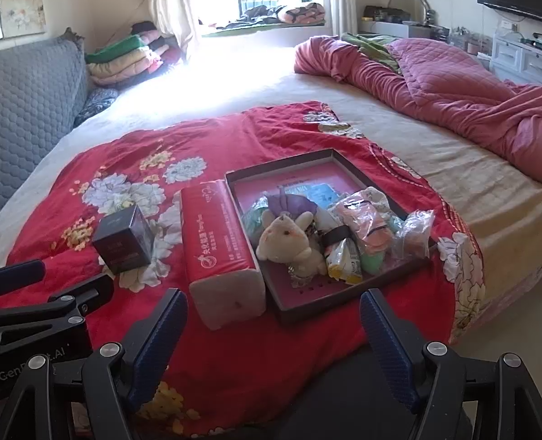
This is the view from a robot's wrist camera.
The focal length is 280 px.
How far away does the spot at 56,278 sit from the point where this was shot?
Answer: Approx. 14.8in.
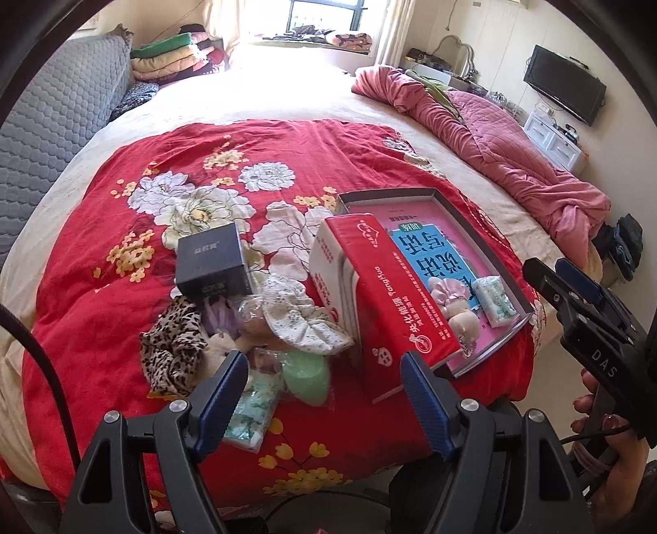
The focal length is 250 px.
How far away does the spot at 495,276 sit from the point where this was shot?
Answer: Approx. 13.0in.
